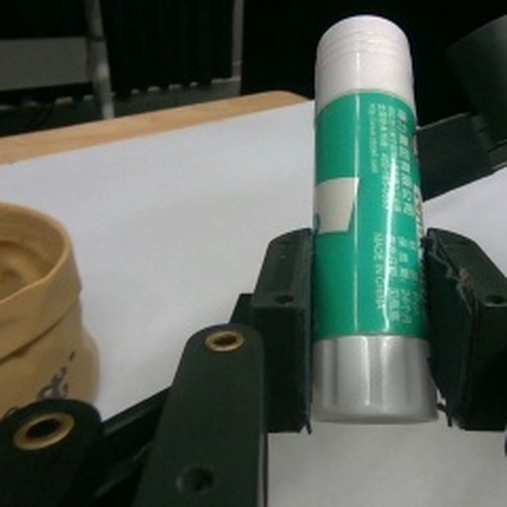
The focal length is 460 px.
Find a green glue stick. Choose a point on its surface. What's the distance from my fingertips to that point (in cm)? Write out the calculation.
Where the fingertips would meet: pixel (364, 284), depth ~ 11.4 cm
Green glue stick: pixel (372, 387), depth ~ 7.5 cm
Ahead = object depth - fingertip depth = 7.5 - 11.4 = -3.9 cm
Right of the fingertips ~ -0.2 cm
Down from the fingertips ~ 1.5 cm
Distance = sqrt(ahead**2 + right**2 + down**2) = sqrt((-3.9)**2 + (-0.2)**2 + 1.5**2) = 4.2 cm
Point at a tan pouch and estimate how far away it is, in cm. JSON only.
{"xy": [9, 355], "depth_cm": 14.2}
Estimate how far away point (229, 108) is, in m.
0.574
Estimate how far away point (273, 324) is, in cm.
7.2
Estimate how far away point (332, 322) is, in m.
0.081
